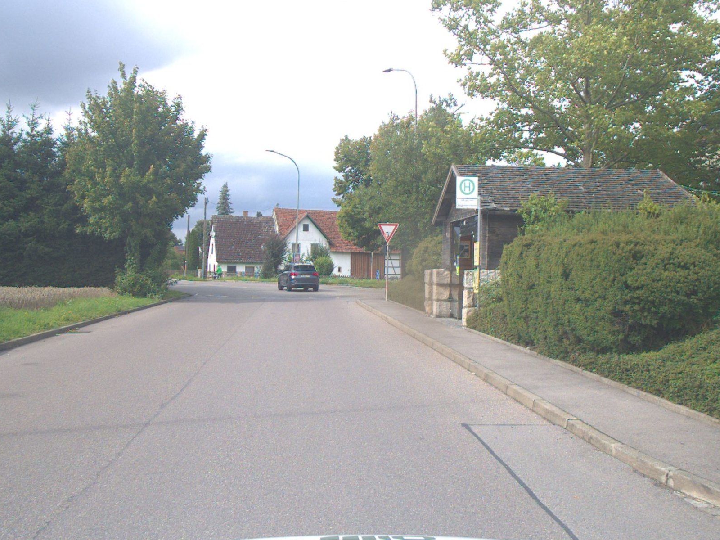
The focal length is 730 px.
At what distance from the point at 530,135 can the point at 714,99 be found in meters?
5.71

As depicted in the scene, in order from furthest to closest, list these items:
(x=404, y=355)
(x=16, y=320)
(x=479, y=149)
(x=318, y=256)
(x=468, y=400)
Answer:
(x=318, y=256) → (x=479, y=149) → (x=16, y=320) → (x=404, y=355) → (x=468, y=400)

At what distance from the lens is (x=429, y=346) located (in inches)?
553

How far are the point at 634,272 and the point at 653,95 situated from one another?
16.5 m

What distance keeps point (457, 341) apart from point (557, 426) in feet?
21.7

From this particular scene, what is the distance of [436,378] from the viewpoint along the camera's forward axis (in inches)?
392

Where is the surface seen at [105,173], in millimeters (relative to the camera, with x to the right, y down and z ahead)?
(-10767, -3882, 30474)

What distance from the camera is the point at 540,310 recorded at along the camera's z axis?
11414 millimetres

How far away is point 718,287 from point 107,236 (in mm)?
28776

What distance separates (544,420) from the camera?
290 inches

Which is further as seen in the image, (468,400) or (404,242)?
(404,242)

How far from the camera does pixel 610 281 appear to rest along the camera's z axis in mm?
8736

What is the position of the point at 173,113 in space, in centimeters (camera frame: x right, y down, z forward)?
(-858, -687, 3313)

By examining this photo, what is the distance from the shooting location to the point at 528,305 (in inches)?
467

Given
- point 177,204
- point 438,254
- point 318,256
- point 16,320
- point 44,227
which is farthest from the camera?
point 318,256

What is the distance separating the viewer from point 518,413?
7.67 m

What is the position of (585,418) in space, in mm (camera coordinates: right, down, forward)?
(2154, 1355, 7030)

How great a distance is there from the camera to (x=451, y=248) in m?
20.6

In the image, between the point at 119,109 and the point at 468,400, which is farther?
the point at 119,109

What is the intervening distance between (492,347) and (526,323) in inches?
34.7

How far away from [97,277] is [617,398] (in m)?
30.8

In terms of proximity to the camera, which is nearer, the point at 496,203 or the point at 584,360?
the point at 584,360

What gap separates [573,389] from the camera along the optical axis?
28.1 feet
